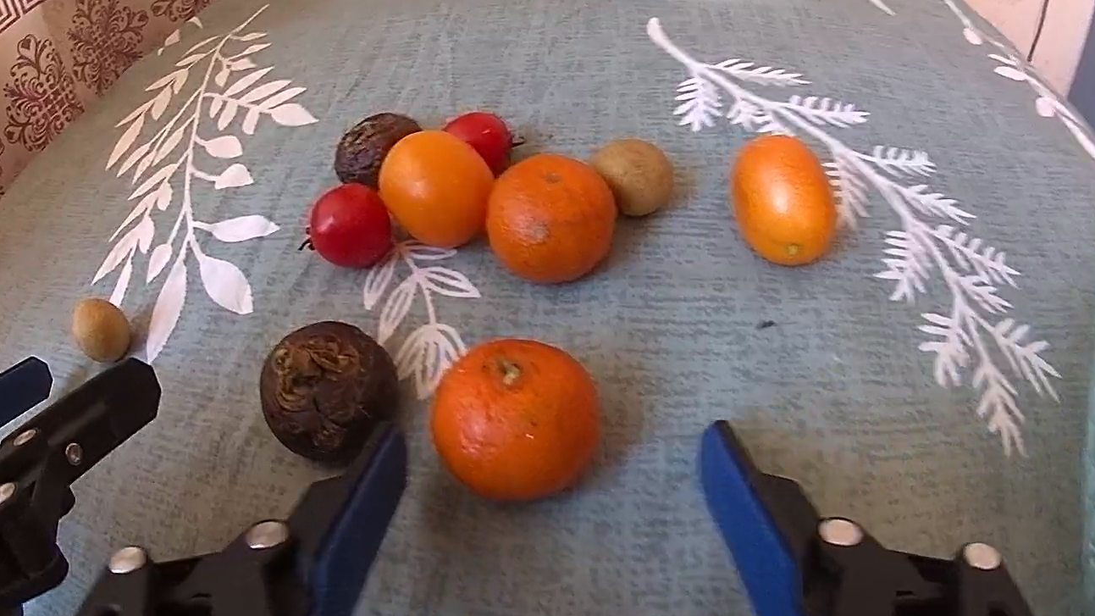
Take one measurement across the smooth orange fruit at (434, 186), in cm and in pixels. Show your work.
Physical size ≈ 3.8 cm
Endpoints: (421, 243), (447, 132)
Size in pixels = √((447 - 421)² + (243 - 132)²) = 114 px
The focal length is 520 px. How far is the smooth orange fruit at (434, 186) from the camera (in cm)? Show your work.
Distance from the camera = focal length · physical size / size in pixels = 520 · 3.8 / 114 = 17.3 cm
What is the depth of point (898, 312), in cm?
14.3
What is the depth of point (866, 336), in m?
0.140
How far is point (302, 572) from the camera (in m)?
0.066
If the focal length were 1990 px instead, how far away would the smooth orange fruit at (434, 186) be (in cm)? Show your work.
Distance from the camera = focal length · physical size / size in pixels = 1990 · 3.8 / 114 = 66.3 cm
